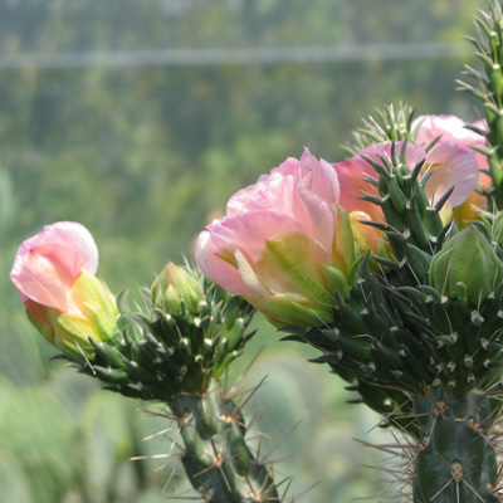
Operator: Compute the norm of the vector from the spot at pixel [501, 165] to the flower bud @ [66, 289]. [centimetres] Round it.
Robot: That's roughly 14 centimetres.
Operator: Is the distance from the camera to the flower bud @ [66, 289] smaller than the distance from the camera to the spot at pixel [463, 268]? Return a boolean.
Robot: false
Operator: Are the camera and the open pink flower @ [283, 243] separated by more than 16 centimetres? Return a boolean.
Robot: true
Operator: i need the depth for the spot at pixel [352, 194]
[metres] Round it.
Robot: Maybe 0.37 metres.
